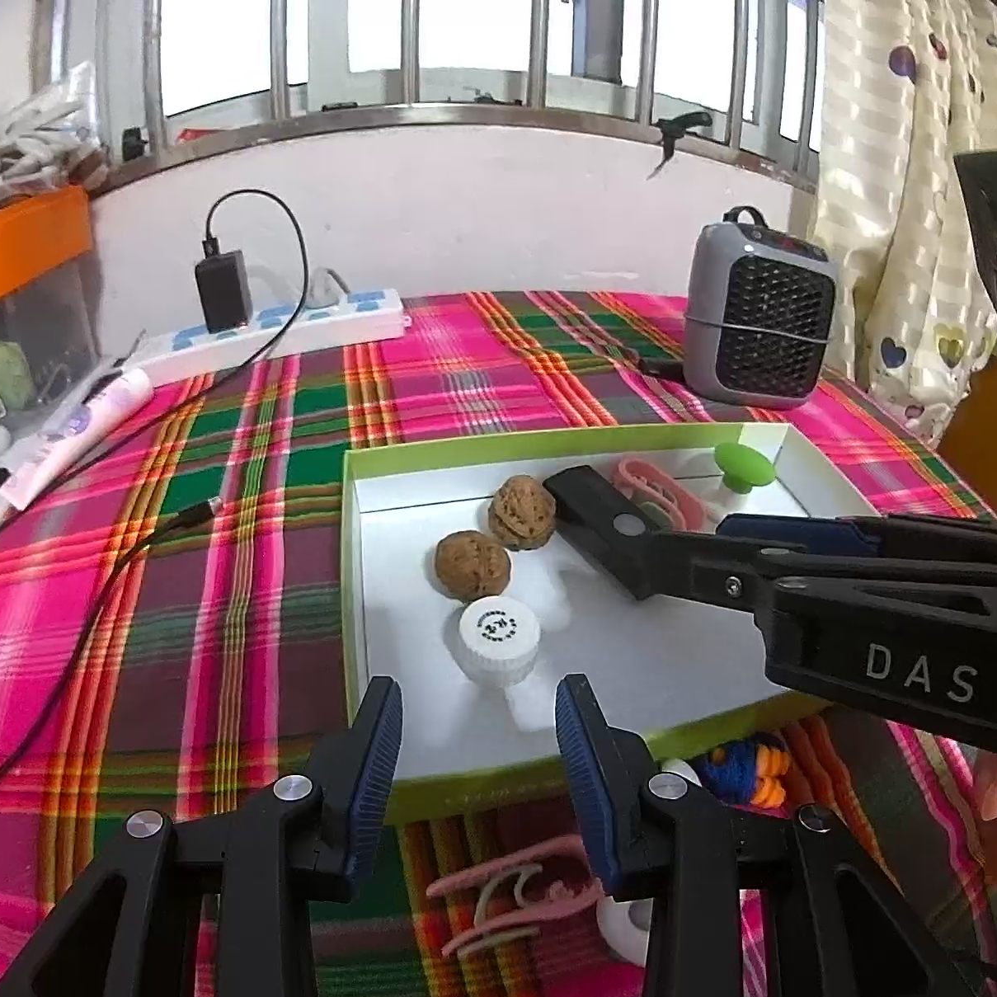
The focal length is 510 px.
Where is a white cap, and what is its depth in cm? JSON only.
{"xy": [498, 641], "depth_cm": 16.0}
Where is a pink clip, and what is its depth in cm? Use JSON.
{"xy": [561, 907], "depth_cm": 10.6}
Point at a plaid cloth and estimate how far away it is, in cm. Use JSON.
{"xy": [190, 578], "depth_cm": 20.3}
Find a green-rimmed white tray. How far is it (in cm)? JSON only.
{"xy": [643, 693], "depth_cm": 16.7}
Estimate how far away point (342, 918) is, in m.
0.12
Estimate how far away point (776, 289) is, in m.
0.25
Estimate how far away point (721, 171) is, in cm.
44.9
